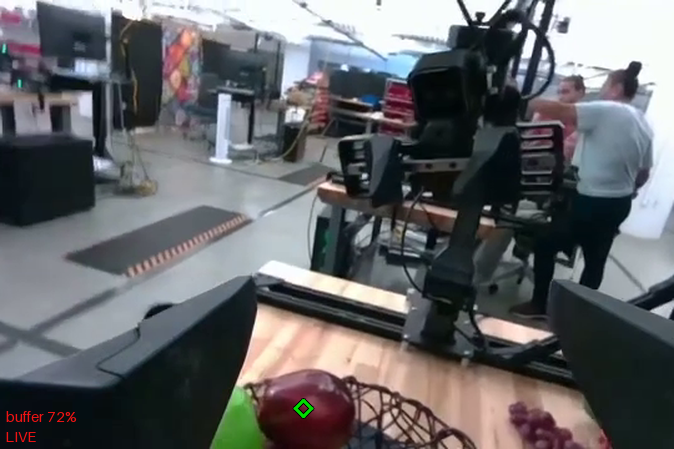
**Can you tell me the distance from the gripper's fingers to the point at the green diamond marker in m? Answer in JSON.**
{"result_m": 0.286}

